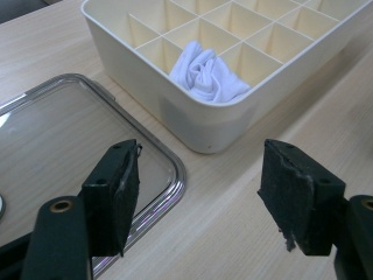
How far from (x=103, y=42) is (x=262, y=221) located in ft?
0.716

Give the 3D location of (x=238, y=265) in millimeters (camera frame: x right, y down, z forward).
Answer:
(38, 93, 188)

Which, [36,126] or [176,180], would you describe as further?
[36,126]

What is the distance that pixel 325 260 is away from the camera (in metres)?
0.192

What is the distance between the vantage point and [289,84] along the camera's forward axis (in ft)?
0.824

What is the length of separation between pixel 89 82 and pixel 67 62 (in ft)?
0.192

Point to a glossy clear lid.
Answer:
(51, 144)

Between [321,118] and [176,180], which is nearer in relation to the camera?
[176,180]

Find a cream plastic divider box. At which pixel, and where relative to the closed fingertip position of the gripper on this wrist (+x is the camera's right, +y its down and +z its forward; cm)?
(167, 111), offset (-2.4, -3.3, 11.3)

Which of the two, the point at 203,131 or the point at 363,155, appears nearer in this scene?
the point at 203,131

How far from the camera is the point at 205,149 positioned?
0.750 ft

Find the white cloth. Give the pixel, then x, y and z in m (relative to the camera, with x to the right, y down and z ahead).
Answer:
[208, 72], at (0.018, -0.055, 0.210)

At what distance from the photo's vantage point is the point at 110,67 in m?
0.275

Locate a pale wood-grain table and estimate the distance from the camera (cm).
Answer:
(296,117), 27.2 cm

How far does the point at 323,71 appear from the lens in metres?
0.315

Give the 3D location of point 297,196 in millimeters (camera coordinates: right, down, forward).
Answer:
(34, 17, 77)

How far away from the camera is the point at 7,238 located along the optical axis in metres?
0.193

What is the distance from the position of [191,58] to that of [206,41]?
10.0cm

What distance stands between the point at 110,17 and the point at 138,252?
24.5cm

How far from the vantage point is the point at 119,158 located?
0.277 ft

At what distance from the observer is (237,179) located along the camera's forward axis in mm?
229
